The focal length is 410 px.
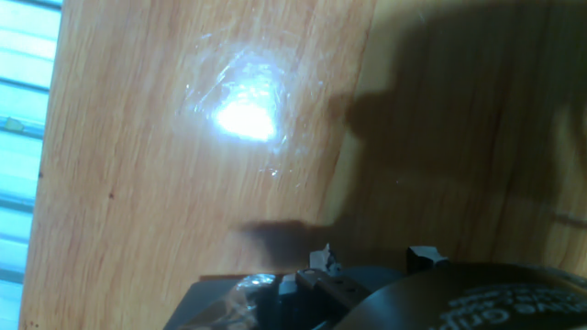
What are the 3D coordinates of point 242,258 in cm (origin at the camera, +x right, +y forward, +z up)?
(-3.4, 24.6, -5.3)

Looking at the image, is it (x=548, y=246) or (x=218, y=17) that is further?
(x=548, y=246)

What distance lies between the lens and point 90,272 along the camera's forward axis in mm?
246

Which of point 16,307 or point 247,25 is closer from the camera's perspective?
point 247,25

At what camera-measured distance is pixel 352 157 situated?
23.8cm

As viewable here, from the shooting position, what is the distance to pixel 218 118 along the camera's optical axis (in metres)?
0.234

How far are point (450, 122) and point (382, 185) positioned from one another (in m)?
0.052

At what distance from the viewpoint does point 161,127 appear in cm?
23.4

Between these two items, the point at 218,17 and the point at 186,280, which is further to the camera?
the point at 186,280

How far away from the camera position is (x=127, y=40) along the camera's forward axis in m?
0.227

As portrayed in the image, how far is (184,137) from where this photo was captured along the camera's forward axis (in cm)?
23.5

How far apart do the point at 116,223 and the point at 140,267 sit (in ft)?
0.098

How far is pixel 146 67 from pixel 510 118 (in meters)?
0.206

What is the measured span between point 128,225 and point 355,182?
134mm

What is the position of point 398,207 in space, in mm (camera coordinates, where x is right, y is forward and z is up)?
(58, 242, -23)

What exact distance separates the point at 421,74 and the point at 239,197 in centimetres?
12.4

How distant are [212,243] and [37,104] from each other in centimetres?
12.6

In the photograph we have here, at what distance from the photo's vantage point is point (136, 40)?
0.746 ft

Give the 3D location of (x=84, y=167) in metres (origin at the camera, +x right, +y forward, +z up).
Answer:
(-0.122, 0.237, 0.000)

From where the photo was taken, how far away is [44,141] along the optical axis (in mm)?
235

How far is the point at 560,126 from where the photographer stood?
0.237 m
